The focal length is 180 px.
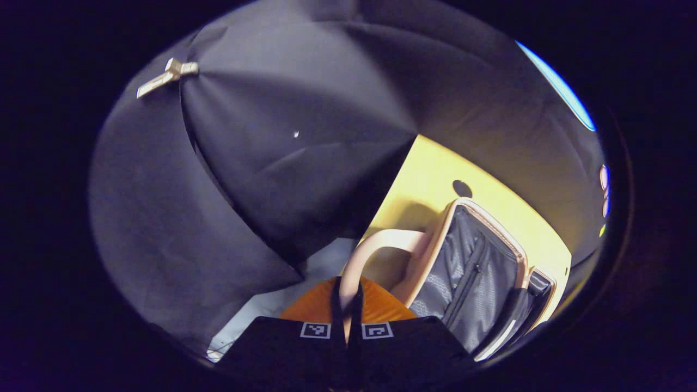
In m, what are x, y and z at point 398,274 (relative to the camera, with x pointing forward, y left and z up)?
(0.198, -0.066, -0.110)

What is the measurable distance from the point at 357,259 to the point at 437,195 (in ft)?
0.778

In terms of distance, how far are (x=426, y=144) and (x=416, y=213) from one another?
8.16 inches

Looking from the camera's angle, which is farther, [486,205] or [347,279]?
[486,205]

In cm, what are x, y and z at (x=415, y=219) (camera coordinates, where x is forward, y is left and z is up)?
(26.3, -10.9, -3.8)

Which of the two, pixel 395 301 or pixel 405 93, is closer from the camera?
pixel 395 301

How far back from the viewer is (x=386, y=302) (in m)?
0.092

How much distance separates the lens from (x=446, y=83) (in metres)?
0.190

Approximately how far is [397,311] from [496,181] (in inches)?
17.51

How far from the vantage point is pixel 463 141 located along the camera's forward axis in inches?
11.87

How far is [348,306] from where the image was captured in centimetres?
9.8

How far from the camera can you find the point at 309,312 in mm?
78

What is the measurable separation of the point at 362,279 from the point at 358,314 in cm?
5.0

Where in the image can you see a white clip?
[166,77]

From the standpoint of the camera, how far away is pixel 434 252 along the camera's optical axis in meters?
0.153

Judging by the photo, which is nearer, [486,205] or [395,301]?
[395,301]

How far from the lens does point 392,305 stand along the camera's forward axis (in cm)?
8.7

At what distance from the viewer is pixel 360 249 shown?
136mm
